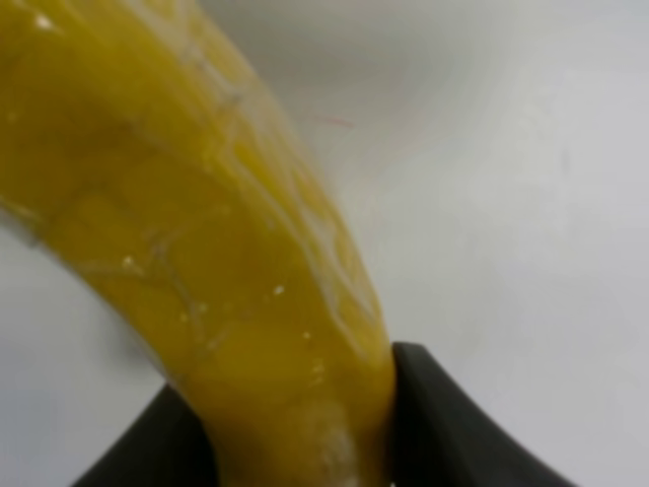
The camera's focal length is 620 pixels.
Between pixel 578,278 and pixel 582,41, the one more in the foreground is pixel 582,41.
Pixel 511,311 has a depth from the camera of 176 mm.
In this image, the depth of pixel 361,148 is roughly 151 mm.
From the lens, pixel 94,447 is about 195 mm away.
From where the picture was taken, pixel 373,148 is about 151 mm away.
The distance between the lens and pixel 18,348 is 176 mm.
